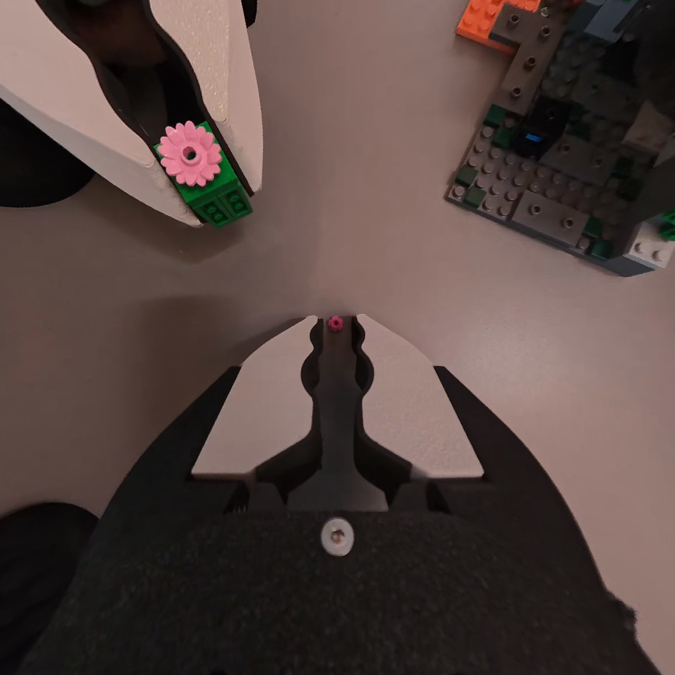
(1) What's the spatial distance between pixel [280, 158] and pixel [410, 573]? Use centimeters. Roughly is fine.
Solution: I get 18 cm.
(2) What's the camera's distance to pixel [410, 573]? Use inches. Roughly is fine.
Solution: Looks like 2 in.
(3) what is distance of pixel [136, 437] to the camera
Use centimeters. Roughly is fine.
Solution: Around 15 cm.
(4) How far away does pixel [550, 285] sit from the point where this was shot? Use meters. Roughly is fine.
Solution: About 0.14 m from the camera.
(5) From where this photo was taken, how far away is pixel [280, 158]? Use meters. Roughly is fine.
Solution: The depth is 0.15 m.
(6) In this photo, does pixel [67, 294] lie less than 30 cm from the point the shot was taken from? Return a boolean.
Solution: True
